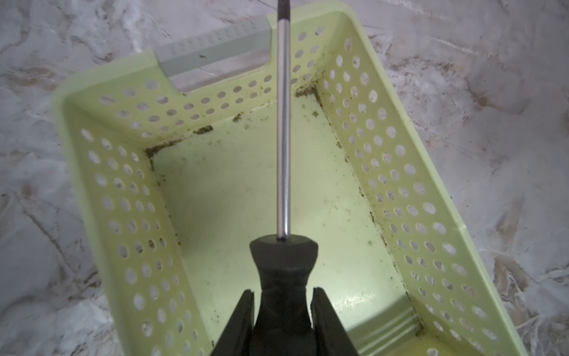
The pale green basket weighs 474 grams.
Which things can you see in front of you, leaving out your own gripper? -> A pale green basket and a screwdriver-like tool.
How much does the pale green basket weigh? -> 474 grams.
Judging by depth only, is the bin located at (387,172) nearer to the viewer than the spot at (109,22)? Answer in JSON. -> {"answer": true}
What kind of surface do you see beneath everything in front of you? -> It is a pale, marble-patterned surface with greyish and brownish veining.
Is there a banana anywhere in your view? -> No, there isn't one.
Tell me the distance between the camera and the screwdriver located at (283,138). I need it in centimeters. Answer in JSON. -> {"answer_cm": 9.1}
